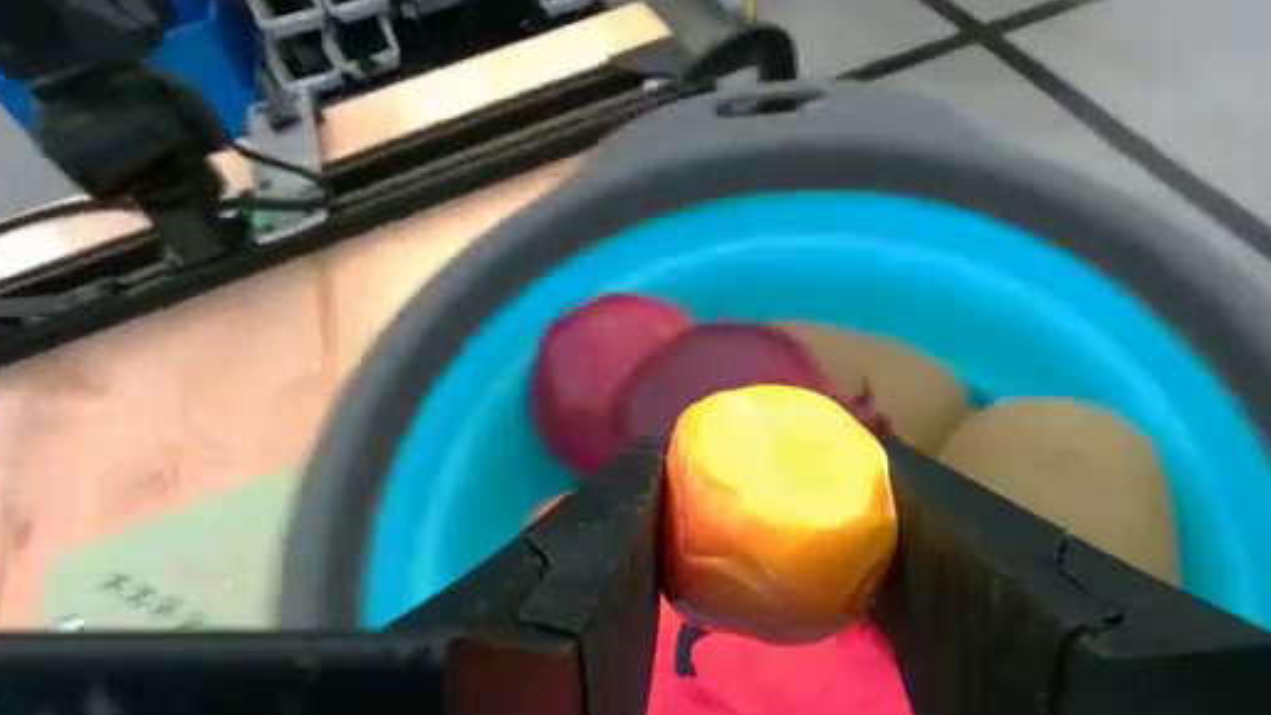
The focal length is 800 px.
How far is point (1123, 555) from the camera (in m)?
0.139
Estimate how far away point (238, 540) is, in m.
0.252
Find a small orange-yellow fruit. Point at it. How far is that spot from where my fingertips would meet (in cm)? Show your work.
Where the fingertips would meet: at (759, 468), depth ~ 10.9 cm
Small orange-yellow fruit: at (780, 486), depth ~ 8.9 cm
Ahead = object depth - fingertip depth = 8.9 - 10.9 = -2.0 cm
Right of the fingertips ~ 0.0 cm
Down from the fingertips ~ -0.1 cm
Straight-line distance = sqrt(ahead**2 + right**2 + down**2) = sqrt((-2.0)**2 + 0.0**2 + (-0.1)**2) = 2.0 cm
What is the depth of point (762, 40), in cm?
60.2
